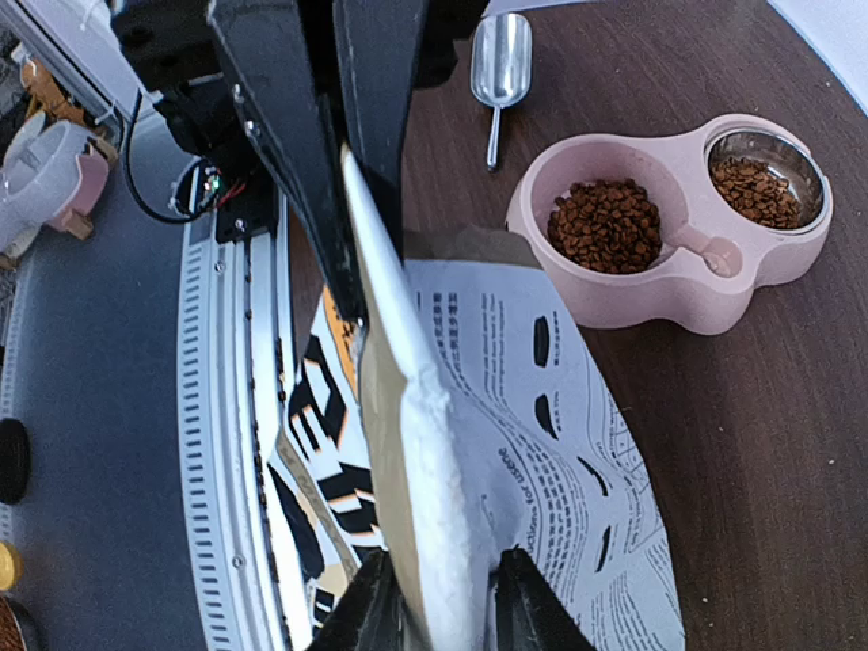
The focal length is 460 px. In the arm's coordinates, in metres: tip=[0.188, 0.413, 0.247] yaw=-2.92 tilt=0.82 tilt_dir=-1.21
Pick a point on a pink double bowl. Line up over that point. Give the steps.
Pink double bowl: at (719, 257)
Going straight down, the gripper lands at: (447, 568)
Offset right in the image ~ 0.179 m
Offset up in the image ~ 0.171 m
Image right, in the arm's axes = (cos(yaw), sin(yaw)) = (cos(-2.92), sin(-2.92)) = (-0.976, -0.220)
Image up, in the arm's axes = (-sin(yaw), cos(yaw)) = (0.220, -0.976)
Move = offset right * image right + offset up * image up = 0.179 * (-0.976, -0.220) + 0.171 * (0.220, -0.976) = (-0.137, -0.206) m
New position = tip + move = (0.188, 0.413) + (-0.137, -0.206) = (0.051, 0.207) m
Distance to move = sqrt((-0.137)**2 + (-0.206)**2) = 0.247 m
Lined up before the move (within 0.02 m)? 0.247 >= 0.02, so no
